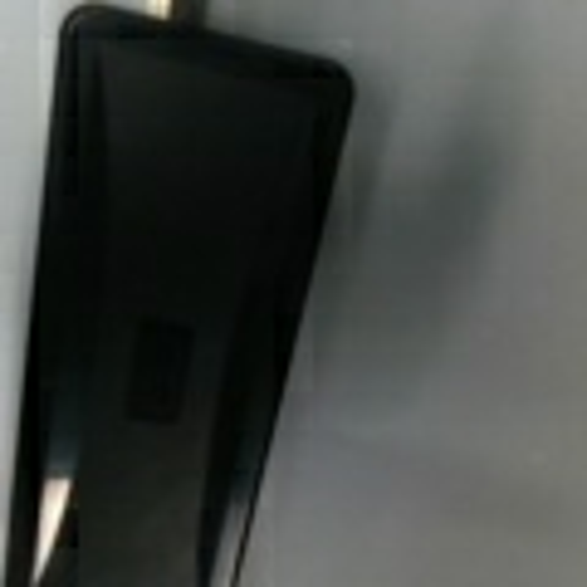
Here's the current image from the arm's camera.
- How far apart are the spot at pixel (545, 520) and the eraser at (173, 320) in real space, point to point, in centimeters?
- about 13.2 centimeters
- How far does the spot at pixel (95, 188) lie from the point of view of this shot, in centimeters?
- about 13.0 centimeters
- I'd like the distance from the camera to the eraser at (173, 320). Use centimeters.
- about 13.8 centimeters
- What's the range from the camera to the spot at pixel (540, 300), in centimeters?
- about 19.2 centimeters
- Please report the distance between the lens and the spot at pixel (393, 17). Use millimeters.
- about 167 millimeters
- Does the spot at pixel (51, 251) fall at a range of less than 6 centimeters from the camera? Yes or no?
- no
